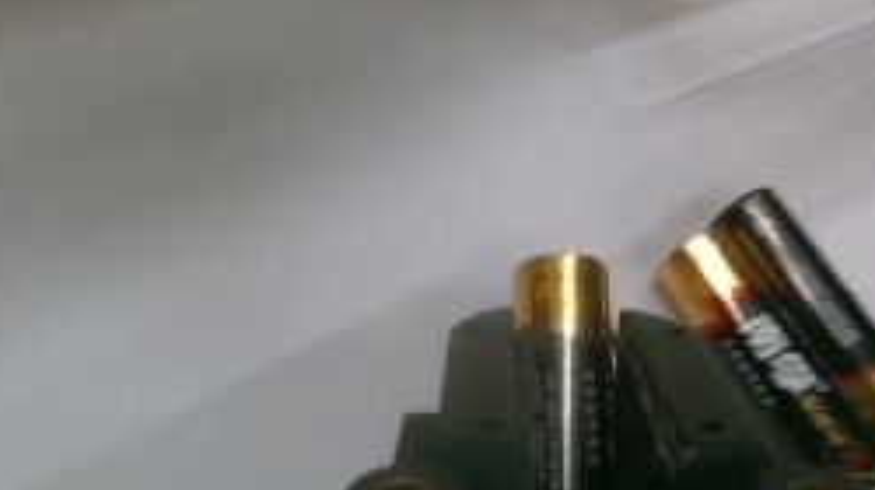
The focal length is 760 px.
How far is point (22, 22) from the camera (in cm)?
13.5
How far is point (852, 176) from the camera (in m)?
0.159
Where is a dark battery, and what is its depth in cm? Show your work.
Location: (708, 271)
Endpoints: (750, 388), (803, 348)
Apparent span = √((803 − 750)² + (388 − 348)²) = 66 px
Actual span ≈ 1.1 cm
Depth = focal length × actual span / apparent span = 760 × 1.1 / 66 = 12.7 cm
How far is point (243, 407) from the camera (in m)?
0.115
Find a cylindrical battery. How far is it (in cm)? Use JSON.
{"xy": [561, 313], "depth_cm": 9.5}
